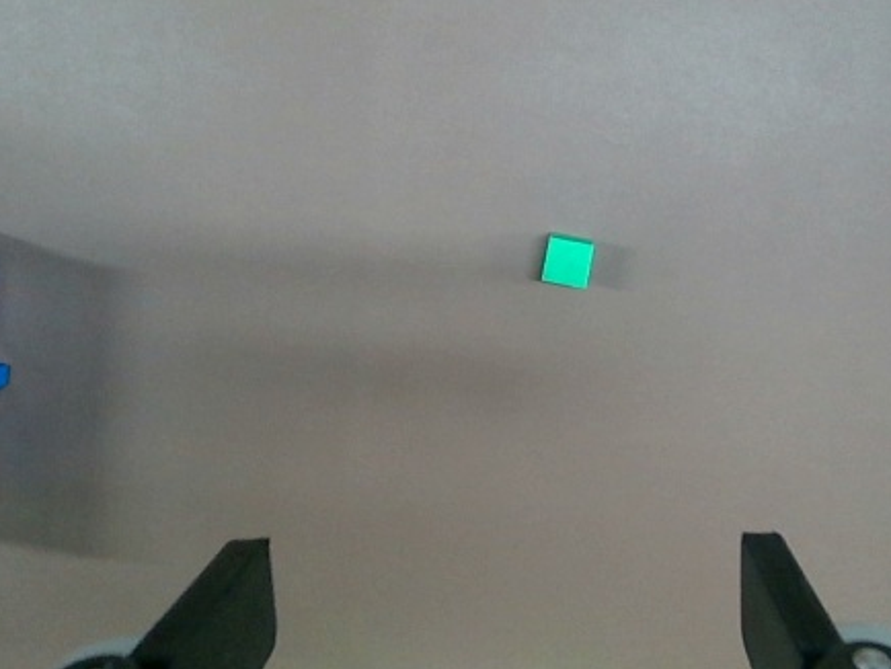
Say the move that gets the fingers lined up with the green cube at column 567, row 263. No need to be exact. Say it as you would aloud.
right: twenty millimetres, up: six millimetres
